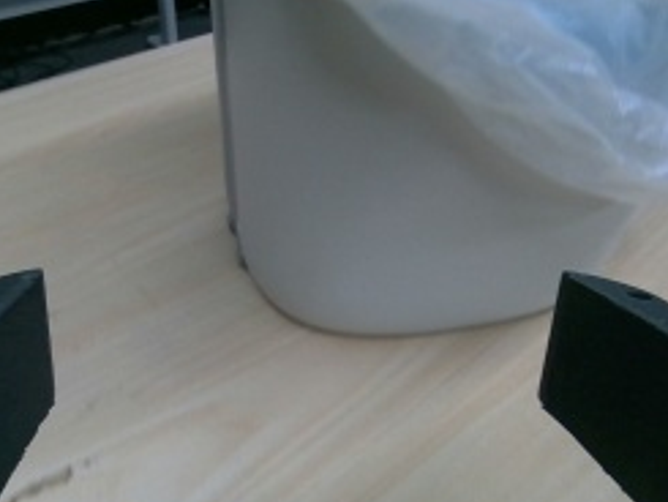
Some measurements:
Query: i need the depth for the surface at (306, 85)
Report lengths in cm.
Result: Around 19.2 cm.
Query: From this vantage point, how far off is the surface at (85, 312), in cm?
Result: Around 26.5 cm.
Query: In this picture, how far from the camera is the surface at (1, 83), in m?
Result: Around 1.908 m.
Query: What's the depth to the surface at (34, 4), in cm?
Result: Around 175.1 cm.
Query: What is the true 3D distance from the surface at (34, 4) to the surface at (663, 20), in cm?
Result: Around 201.9 cm.
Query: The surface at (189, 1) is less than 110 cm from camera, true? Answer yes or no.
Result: No.
